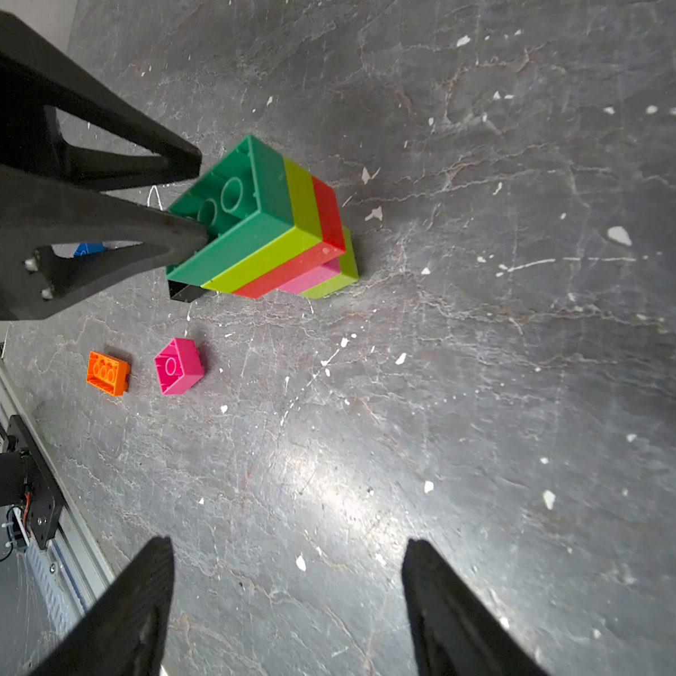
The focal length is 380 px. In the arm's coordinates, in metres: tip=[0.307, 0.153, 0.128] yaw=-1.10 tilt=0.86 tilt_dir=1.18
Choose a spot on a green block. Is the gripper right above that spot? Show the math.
Green block: at (275, 235)
Spot straight below the gripper: (441, 480)
Gap right in the picture ≈ -0.038 m
Gap up in the picture ≈ 0.100 m
Picture right, in the arm's axes = (cos(yaw), sin(yaw)) = (cos(-1.10), sin(-1.10)) = (0.454, -0.891)
Picture up, in the arm's axes = (-sin(yaw), cos(yaw)) = (0.891, 0.454)
Move = gap right × picture right + gap up × picture up = -0.038 × (0.454, -0.891) + 0.100 × (0.891, 0.454) = (0.072, 0.079) m
Target = tip + move = (0.307, 0.153) + (0.072, 0.079) = (0.379, 0.232) m
Distance to move = √(0.072² + 0.079²) = 0.107 m
Lined up (within 0.02 m)? 0.107 ≥ 0.02, so no
